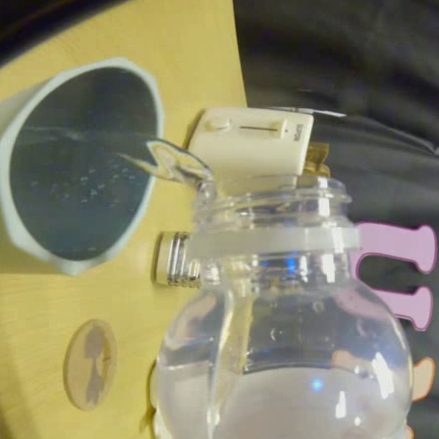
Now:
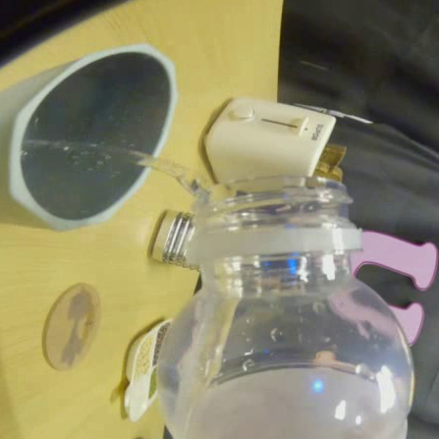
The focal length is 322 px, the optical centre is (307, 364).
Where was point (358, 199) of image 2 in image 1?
[353, 195]
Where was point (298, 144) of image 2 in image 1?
[281, 147]
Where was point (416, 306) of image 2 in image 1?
[424, 290]
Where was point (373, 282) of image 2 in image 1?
[374, 274]
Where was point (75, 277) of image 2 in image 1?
[85, 314]
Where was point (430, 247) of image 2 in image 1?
[427, 230]
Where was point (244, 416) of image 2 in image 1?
moved
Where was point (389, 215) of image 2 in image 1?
[381, 204]
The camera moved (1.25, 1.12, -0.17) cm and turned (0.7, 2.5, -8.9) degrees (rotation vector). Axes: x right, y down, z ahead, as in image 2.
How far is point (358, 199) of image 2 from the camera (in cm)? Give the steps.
Same point in image 1: (353, 195)
Lens distortion: too large to triangulate
Depth: about 75.8 cm
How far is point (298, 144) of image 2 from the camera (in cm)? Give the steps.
Same point in image 1: (281, 147)
Lens distortion: too large to triangulate
Depth: about 30.5 cm
